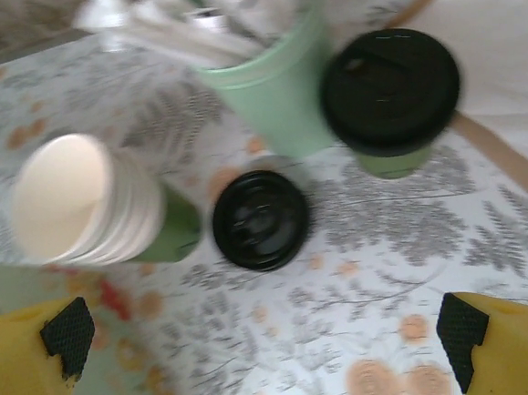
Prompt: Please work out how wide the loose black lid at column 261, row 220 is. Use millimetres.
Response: 89 mm or so.

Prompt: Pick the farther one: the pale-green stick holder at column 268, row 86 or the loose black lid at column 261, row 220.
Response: I think the loose black lid.

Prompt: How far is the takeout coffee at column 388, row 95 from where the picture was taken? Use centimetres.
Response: Close to 21.3 cm.

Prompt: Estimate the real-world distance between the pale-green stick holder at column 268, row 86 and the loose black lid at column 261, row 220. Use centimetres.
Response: They're about 13.6 cm apart.

